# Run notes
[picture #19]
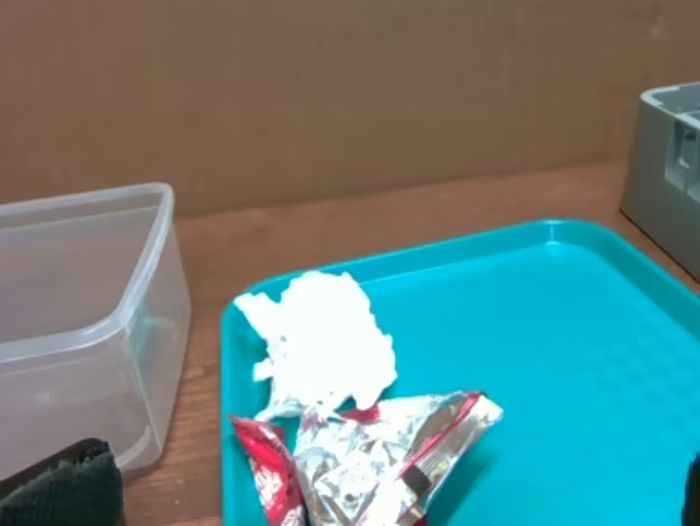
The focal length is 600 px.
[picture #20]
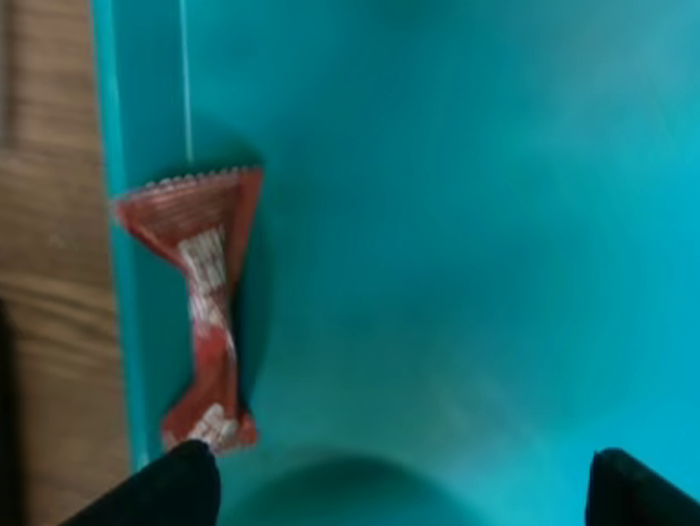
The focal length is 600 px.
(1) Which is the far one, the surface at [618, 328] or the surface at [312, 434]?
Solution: the surface at [312, 434]
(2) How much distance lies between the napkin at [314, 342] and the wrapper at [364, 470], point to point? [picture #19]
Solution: 8.4 cm
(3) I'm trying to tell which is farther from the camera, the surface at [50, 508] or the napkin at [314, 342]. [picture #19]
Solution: the napkin at [314, 342]
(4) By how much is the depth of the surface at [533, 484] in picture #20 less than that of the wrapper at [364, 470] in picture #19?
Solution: 9.0 cm
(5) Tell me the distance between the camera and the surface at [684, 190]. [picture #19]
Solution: 41.0 cm
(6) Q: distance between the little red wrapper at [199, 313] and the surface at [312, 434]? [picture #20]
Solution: 5.6 cm
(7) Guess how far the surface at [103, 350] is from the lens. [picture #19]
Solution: 28.0 cm
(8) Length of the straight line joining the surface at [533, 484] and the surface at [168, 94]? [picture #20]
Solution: 15.5 cm
